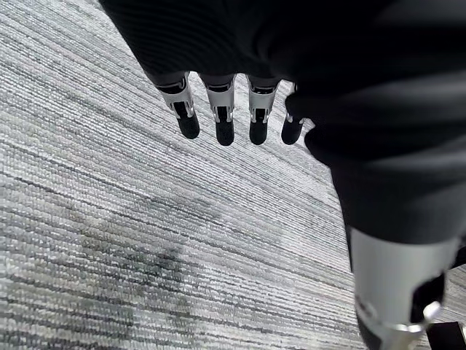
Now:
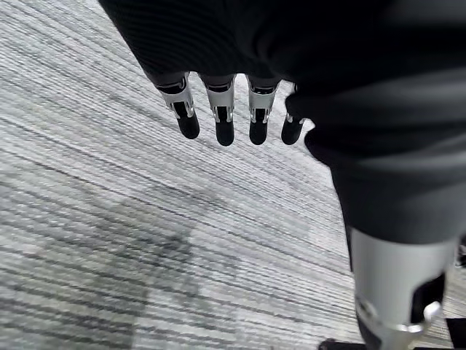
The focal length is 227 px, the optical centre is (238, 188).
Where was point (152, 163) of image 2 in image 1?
[139, 177]
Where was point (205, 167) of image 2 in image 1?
[192, 179]
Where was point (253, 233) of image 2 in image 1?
[244, 245]
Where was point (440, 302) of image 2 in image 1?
on the gripper
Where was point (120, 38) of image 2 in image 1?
[103, 49]
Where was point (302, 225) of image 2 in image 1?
[293, 234]
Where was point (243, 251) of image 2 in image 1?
[234, 264]
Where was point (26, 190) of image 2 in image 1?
out of view
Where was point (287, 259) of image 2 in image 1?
[280, 270]
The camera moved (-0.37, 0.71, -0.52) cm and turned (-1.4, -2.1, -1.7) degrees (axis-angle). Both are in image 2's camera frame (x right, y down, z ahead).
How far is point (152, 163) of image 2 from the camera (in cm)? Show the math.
Match in image 1: (139, 177)
Lens distortion: small
Without the rotation = (139, 177) rotated by (1.4, 2.1, 1.7) degrees = (149, 169)
Parallax in y = 169 - 163 = 6 px, too small to triangulate
Depth: about 27.3 cm
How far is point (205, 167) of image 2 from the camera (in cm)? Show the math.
Match in image 1: (192, 179)
Lens distortion: small
Without the rotation = (192, 179) rotated by (1.4, 2.1, 1.7) degrees = (201, 172)
Parallax in y = 172 - 167 = 5 px, too small to triangulate
Depth: about 31.4 cm
